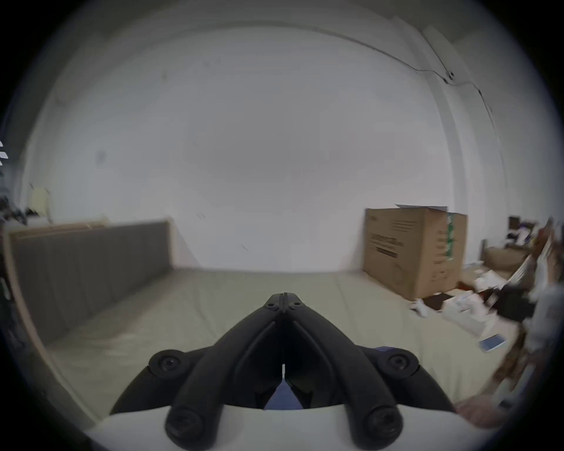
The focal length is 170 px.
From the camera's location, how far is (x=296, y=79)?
1.120 m

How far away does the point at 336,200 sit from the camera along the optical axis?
47.66 inches

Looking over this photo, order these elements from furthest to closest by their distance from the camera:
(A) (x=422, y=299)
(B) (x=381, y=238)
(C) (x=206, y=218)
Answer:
(C) (x=206, y=218)
(B) (x=381, y=238)
(A) (x=422, y=299)

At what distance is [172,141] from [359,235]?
5.661 ft

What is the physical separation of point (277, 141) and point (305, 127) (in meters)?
0.263

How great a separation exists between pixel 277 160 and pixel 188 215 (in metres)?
0.783

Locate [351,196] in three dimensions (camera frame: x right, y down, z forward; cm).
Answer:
(53.8, -23.1, 121.7)

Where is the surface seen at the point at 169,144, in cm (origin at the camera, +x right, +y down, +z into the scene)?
(-94.5, -69.0, 108.2)

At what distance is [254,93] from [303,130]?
553 millimetres

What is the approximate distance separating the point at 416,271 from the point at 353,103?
1455mm

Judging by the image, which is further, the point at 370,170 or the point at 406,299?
the point at 370,170

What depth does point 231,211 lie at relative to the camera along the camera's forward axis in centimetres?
115.9

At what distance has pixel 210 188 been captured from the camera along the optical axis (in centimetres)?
113.8

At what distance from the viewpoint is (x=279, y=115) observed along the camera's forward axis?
3.739 ft

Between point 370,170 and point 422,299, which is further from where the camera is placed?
point 370,170

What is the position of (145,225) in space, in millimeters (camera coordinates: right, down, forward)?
(-820, -2, 781)

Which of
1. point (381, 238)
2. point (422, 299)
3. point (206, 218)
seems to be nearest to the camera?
point (422, 299)

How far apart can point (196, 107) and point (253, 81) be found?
548 mm

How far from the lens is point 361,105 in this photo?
1.176 meters

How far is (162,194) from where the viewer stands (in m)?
1.107

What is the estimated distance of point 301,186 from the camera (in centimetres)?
118.6

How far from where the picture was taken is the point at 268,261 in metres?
1.192
